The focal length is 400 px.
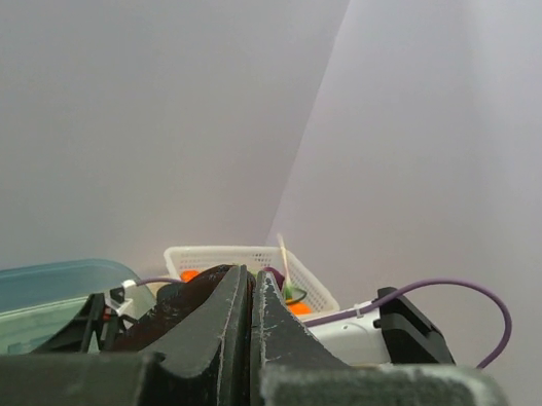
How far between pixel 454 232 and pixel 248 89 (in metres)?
0.540

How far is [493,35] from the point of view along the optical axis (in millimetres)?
764

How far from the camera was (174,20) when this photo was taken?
0.699 metres

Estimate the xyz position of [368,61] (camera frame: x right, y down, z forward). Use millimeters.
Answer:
(232, -337, 951)

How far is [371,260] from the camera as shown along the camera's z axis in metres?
0.981

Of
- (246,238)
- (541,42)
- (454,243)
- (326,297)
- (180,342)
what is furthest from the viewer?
(246,238)

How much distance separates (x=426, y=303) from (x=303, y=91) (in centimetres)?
58.7

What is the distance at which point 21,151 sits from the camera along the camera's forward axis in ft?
2.056

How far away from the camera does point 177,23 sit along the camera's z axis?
704mm

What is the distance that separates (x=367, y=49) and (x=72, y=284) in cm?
82.7

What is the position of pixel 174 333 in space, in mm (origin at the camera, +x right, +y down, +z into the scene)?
(-21, 28, 85)

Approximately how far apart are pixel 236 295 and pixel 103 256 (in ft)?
2.639

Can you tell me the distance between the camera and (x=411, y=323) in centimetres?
48.0

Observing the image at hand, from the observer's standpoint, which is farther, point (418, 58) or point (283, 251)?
point (283, 251)

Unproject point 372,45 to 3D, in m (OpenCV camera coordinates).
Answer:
(0.239, -0.370, 0.942)

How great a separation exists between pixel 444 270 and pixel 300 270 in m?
0.333

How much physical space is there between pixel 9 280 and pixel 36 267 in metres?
0.048

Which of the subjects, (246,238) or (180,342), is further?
(246,238)

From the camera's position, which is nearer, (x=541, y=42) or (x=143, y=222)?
(x=541, y=42)

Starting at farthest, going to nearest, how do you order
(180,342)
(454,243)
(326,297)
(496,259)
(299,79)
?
(299,79) > (326,297) > (454,243) > (496,259) > (180,342)

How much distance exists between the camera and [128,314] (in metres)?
0.591

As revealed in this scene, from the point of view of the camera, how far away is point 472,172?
808 millimetres

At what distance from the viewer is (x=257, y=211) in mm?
1123
